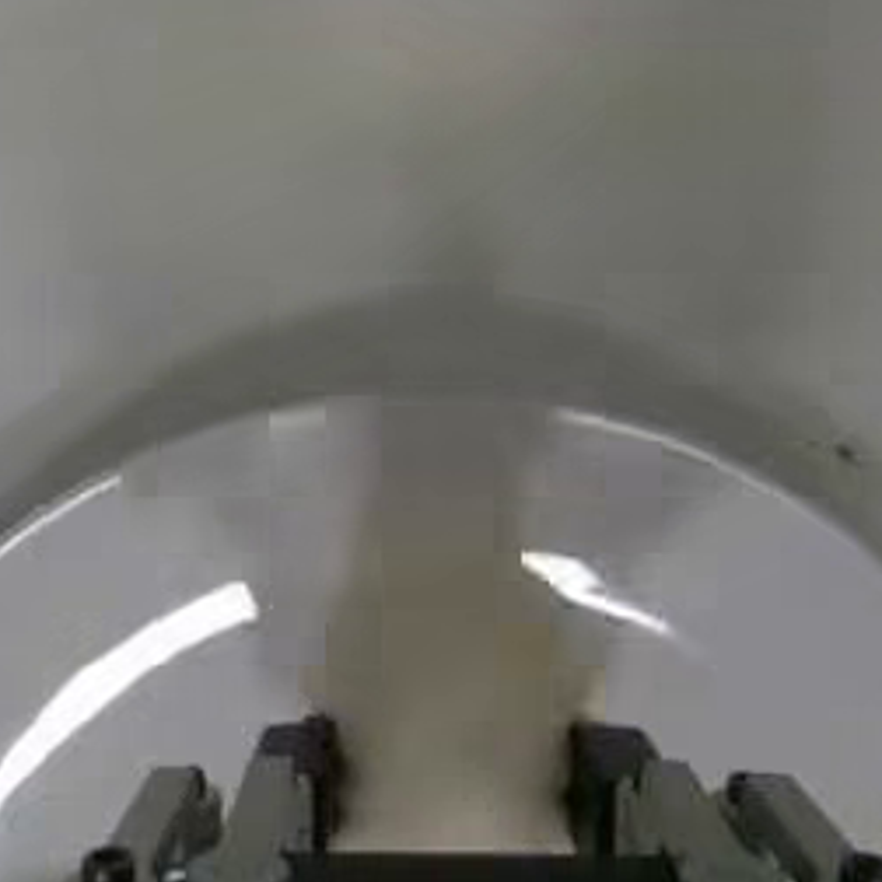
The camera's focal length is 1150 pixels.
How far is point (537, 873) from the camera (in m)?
0.161
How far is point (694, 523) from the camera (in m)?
0.272
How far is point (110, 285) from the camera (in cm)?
27.7
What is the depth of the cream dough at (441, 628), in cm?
27.7
